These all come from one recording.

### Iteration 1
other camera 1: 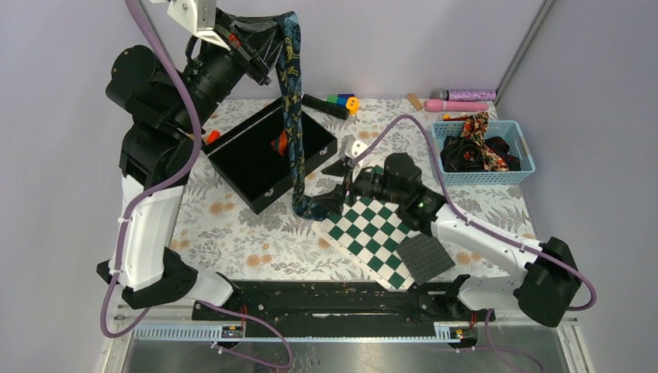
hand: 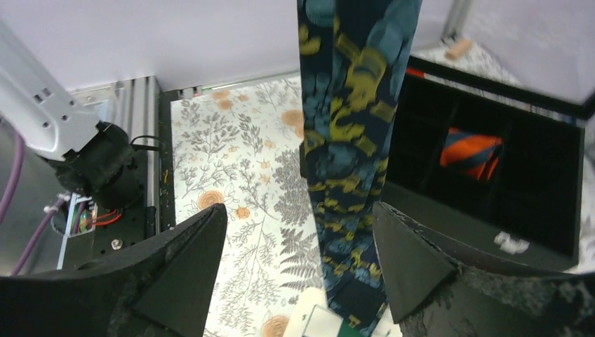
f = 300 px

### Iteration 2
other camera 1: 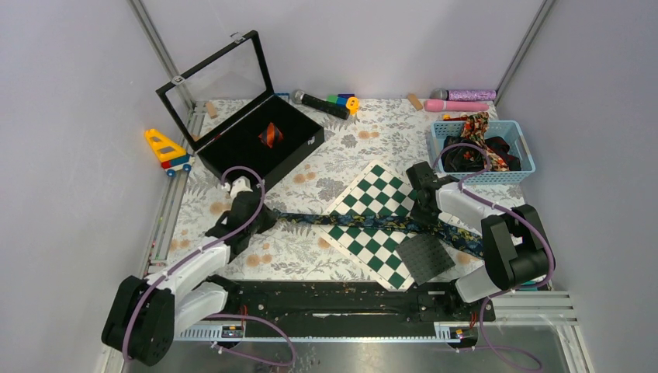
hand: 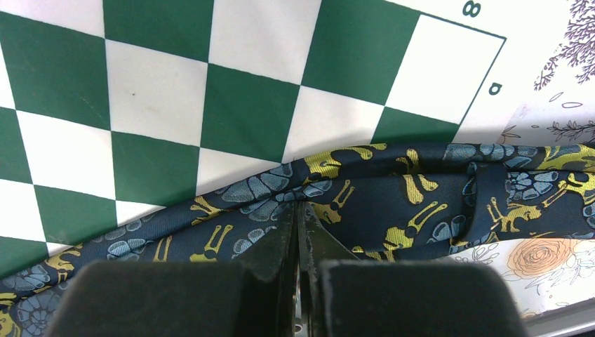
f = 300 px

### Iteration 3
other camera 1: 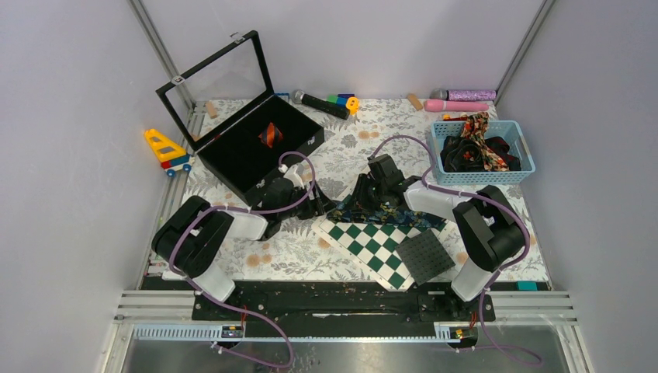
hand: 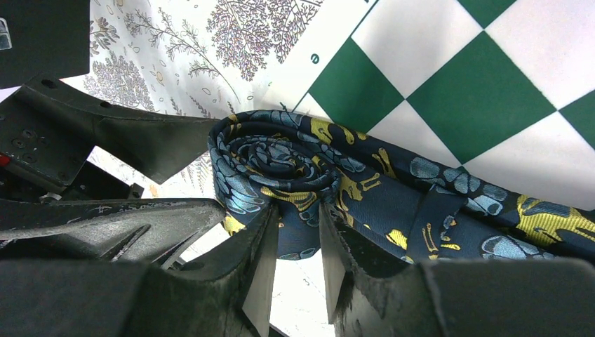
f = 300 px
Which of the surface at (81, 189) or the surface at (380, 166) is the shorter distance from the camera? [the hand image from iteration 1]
the surface at (380, 166)

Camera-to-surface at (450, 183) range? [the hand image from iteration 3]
about 12.1 cm

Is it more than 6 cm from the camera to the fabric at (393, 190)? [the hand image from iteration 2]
yes

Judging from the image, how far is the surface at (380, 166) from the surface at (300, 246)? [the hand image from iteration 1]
about 25.2 cm

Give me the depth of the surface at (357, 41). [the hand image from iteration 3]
about 13.4 cm

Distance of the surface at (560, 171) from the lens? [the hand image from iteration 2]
about 13.8 cm

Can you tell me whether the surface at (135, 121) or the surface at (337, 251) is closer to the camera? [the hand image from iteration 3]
the surface at (337, 251)

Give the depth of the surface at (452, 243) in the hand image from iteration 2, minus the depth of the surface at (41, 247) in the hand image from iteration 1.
-28.0 cm

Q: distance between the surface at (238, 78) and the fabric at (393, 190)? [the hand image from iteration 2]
about 8.3 cm

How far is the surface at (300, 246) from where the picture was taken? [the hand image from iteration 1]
about 42.4 cm

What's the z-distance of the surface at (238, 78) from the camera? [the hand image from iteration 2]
about 12.1 cm

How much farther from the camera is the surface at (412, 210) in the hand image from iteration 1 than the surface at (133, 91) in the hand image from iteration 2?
28.0 cm

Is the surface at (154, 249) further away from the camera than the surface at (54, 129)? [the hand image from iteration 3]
no

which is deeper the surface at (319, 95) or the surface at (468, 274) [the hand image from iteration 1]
the surface at (319, 95)

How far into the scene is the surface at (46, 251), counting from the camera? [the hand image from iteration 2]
about 16.1 cm

